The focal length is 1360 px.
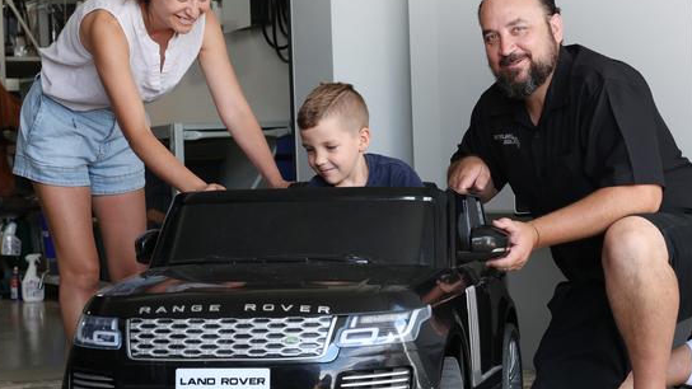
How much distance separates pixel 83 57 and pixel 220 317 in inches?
59.1

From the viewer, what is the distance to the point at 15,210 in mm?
10580

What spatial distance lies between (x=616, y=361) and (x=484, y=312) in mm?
584

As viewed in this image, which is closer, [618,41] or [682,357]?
[682,357]

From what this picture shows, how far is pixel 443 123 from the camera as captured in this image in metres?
5.86

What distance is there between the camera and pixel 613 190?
367cm

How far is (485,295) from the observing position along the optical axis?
12.0 feet

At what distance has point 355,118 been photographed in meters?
3.85

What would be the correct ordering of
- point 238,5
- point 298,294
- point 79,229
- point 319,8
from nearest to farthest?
point 298,294
point 79,229
point 319,8
point 238,5

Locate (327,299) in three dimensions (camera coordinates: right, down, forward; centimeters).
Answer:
(-4, 23, 294)

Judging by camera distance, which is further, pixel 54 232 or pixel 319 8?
pixel 319 8

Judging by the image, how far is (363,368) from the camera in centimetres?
285

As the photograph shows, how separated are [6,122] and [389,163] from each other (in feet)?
22.6

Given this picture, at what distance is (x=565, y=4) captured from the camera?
5156 millimetres

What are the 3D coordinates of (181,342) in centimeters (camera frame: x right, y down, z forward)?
(-35, 32, 292)

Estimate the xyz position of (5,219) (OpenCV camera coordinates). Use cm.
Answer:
(-266, 19, 1061)

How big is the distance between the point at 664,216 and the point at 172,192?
4591 mm

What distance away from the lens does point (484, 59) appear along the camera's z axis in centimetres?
564

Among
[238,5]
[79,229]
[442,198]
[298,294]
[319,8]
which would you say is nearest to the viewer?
[298,294]

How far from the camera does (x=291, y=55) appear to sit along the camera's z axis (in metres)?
6.64

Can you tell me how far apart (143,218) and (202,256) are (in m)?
0.88

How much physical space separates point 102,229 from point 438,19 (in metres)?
2.11

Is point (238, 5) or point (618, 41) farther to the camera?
point (238, 5)
